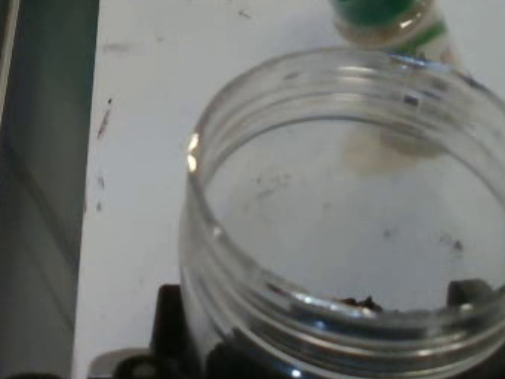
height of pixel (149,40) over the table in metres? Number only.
0.000

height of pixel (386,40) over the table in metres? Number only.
0.072

